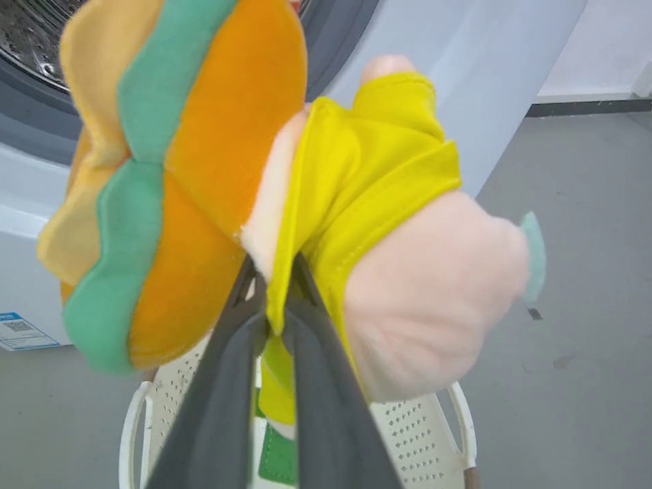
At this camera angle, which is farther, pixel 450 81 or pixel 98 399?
pixel 98 399

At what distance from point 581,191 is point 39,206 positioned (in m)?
0.992

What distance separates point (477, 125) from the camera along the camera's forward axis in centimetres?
28.7

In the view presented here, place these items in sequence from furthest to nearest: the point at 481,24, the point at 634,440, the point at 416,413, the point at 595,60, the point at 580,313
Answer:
1. the point at 595,60
2. the point at 580,313
3. the point at 634,440
4. the point at 416,413
5. the point at 481,24

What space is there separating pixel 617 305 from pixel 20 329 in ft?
3.051

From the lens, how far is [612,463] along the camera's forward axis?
0.459m

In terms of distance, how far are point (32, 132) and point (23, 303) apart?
0.238 m

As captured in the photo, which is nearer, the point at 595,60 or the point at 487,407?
the point at 487,407

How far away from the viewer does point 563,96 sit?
3.077ft

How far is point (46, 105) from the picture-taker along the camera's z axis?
0.820 ft

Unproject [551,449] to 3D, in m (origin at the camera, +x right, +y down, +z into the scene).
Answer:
(0.294, 0.269, 0.465)

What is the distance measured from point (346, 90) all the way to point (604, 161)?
91.8 cm

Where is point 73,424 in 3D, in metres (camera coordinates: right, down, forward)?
(-0.342, 0.246, 0.406)

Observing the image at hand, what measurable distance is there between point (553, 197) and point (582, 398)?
0.441 m

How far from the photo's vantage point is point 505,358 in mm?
539

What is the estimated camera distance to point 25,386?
424 mm

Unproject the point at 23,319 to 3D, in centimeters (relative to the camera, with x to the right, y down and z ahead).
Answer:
(-37.8, 9.5, 36.4)

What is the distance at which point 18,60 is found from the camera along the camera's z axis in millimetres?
250

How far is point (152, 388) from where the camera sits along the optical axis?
318 millimetres

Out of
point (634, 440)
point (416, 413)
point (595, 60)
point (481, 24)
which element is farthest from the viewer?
point (595, 60)

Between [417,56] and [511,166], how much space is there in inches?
27.35

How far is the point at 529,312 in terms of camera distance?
0.593m

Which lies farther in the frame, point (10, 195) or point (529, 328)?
point (529, 328)
